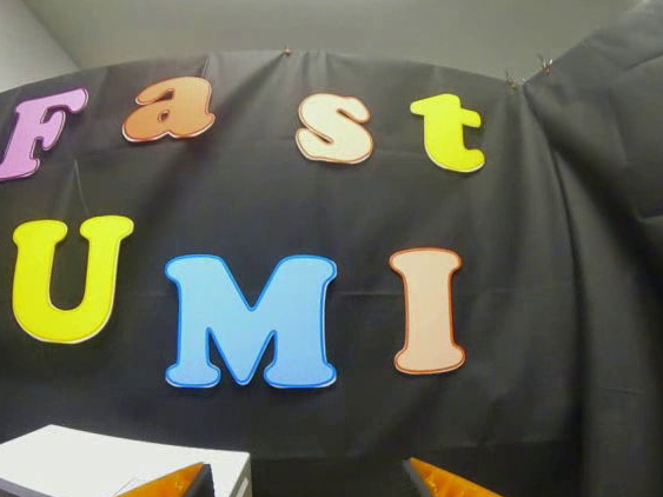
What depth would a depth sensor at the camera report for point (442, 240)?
75 cm
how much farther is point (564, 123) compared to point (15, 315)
13 cm
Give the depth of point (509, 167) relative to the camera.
81 cm
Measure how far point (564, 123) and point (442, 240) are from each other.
45 cm
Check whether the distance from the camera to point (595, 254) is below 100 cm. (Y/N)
Y
